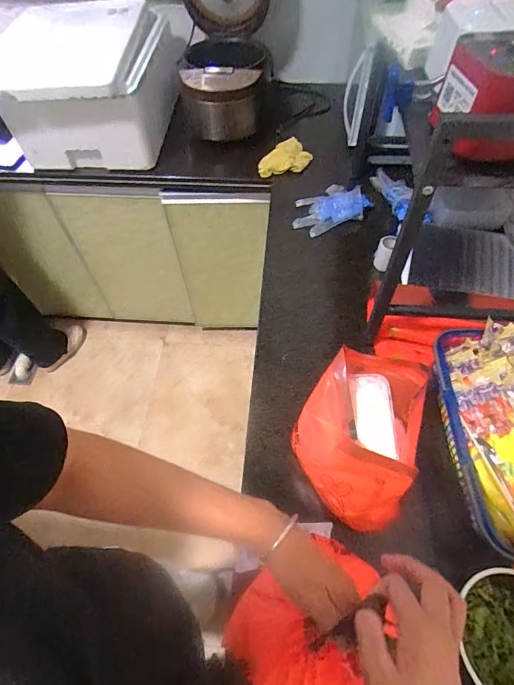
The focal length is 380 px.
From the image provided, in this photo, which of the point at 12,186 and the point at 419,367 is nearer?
the point at 419,367

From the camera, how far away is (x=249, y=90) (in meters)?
1.018

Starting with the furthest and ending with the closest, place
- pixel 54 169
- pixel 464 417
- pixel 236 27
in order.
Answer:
pixel 236 27
pixel 54 169
pixel 464 417

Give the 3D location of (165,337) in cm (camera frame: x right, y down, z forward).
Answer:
(-39.7, -2.0, 164.7)

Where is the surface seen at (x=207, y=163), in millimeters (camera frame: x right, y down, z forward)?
(-153, -559, 1191)

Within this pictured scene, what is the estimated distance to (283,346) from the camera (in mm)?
748

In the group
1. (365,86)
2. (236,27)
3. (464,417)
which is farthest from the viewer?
(236,27)

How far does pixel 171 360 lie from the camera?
1587 millimetres

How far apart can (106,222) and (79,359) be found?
0.683m

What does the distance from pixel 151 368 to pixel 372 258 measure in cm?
104.7

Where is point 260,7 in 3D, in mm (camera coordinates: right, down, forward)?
(9, -986, 1126)

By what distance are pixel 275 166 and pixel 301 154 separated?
0.082 metres

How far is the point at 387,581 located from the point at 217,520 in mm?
155

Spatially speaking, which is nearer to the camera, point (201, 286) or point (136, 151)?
point (136, 151)

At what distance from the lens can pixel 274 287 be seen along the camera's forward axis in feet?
2.746

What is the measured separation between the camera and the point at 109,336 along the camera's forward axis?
1646 mm

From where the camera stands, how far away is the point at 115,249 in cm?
128.7

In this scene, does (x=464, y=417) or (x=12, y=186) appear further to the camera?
(x=12, y=186)

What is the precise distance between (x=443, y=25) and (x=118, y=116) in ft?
2.351

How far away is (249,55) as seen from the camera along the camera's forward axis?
130.8 cm

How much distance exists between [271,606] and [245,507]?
14.4 cm

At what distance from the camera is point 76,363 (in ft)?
5.293

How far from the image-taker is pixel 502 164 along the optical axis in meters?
0.471
